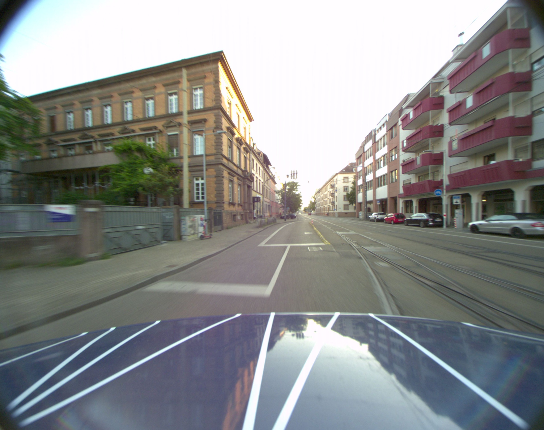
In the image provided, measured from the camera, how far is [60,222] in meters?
5.77

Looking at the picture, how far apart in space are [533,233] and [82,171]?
33.0 m

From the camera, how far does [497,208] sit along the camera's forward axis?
1768cm

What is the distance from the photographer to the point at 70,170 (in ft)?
59.8

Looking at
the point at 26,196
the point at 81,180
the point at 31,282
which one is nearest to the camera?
the point at 31,282

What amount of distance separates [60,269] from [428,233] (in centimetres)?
1938

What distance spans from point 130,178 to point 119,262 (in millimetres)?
9713

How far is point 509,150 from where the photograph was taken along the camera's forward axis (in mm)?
13258

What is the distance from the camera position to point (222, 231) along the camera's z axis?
16.6 meters

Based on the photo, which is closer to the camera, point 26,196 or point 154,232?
point 154,232

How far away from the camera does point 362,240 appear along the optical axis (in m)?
11.0

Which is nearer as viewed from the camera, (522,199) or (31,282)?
(31,282)

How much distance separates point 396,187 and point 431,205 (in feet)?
16.7

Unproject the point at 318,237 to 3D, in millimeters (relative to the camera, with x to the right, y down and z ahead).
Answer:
(3141, 1386, 13293)

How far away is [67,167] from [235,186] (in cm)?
1522

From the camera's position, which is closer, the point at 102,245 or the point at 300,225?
the point at 102,245

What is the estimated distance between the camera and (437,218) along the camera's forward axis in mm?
17804

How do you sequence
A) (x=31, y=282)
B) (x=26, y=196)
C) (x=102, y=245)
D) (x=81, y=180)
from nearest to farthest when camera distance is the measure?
(x=31, y=282)
(x=102, y=245)
(x=81, y=180)
(x=26, y=196)

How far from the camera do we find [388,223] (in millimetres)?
25228

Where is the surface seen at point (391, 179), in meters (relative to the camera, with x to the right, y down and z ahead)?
(18.82, -6.02, 30.34)

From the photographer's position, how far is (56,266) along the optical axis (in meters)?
5.68

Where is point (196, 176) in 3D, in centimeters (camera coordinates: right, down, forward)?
(-708, -373, 1769)

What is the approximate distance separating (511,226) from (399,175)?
60.4 ft
